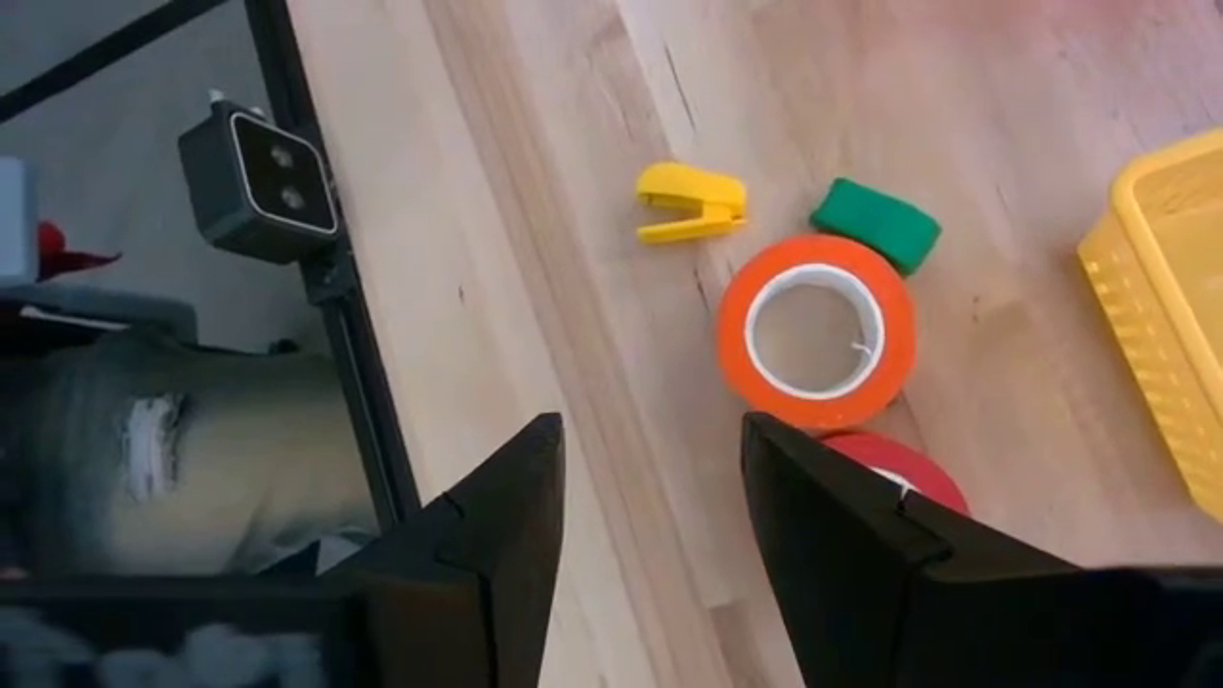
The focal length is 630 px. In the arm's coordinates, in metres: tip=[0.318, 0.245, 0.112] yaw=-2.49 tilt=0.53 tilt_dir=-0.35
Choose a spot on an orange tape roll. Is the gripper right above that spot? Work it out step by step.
Orange tape roll: pixel (834, 264)
Where the gripper would land: (739, 419)
Gap right in the image ≈ 0.033 m
Gap up in the image ≈ 0.049 m
Image right, in the arm's axes = (cos(yaw), sin(yaw)) = (cos(-2.49), sin(-2.49)) = (-0.795, -0.606)
Image up, in the arm's axes = (-sin(yaw), cos(yaw)) = (0.606, -0.795)
Move = gap right × image right + gap up × image up = 0.033 × (-0.795, -0.606) + 0.049 × (0.606, -0.795) = (0.003, -0.059) m
New position = tip + move = (0.318, 0.245) + (0.003, -0.059) = (0.321, 0.186) m
Length of the move = √(0.003² + (-0.059)²) = 0.059 m
Lined up (within 0.02 m)? 0.059 ≥ 0.02, so no
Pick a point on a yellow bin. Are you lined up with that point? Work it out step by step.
Yellow bin: pixel (1153, 247)
Where the gripper would land: (739, 419)
Gap right in the image ≈ 0.103 m
Gap up in the image ≈ 0.043 m
Image right, in the arm's axes = (cos(yaw), sin(yaw)) = (cos(-2.49), sin(-2.49)) = (-0.795, -0.606)
Image up, in the arm's axes = (-sin(yaw), cos(yaw)) = (0.606, -0.795)
Move = gap right × image right + gap up × image up = 0.103 × (-0.795, -0.606) + 0.043 × (0.606, -0.795) = (-0.056, -0.097) m
New position = tip + move = (0.318, 0.245) + (-0.056, -0.097) = (0.262, 0.148) m
Length of the move = √((-0.056)² + (-0.097)²) = 0.112 m
Lined up (within 0.02 m)? 0.112 ≥ 0.02, so no
